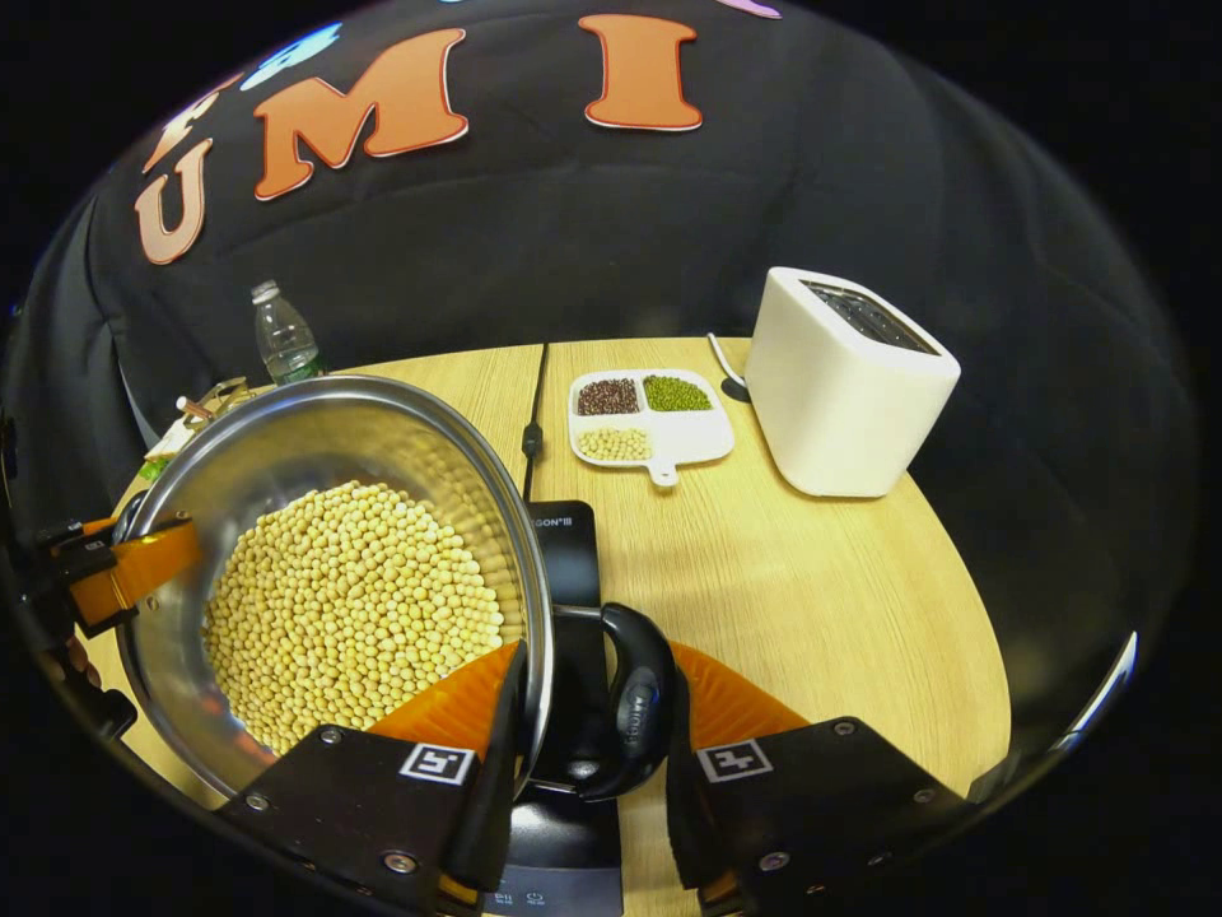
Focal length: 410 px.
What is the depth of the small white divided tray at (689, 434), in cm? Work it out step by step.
Real size ≈ 17.0 cm
Edge pixels: (568, 427), (731, 427)
Size in pixels = 731 - 568 = 163 px
Depth = focal length · real size / size in pixels = 410 · 17.0 / 163 = 42.8 cm
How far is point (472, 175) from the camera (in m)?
0.424
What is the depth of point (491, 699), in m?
0.099
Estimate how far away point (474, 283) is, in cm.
57.2
